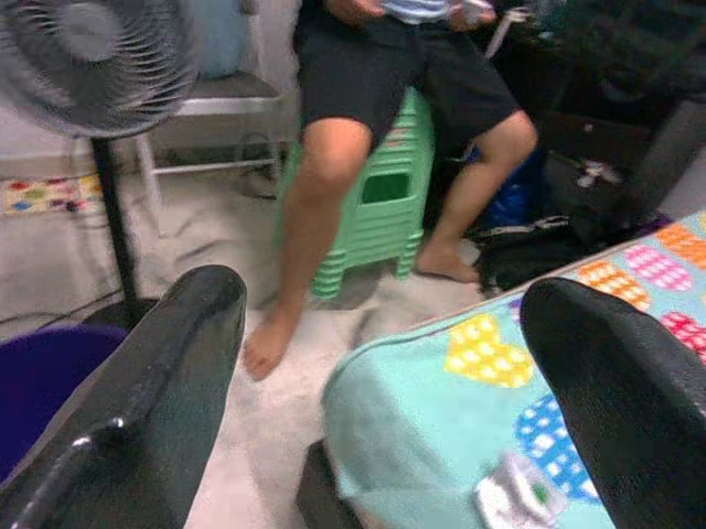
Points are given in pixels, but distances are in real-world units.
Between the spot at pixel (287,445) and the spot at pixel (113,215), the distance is 53.0 centimeters.
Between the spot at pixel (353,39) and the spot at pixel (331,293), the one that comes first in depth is the spot at pixel (353,39).
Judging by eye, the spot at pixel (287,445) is 87.0 centimeters from the camera.
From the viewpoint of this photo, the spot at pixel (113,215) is 76.0 centimeters away.
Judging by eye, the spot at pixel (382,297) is 123.9 centimeters from the camera.
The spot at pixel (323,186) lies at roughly 80.7 centimeters from the camera.
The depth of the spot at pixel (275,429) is 89.0 centimeters.
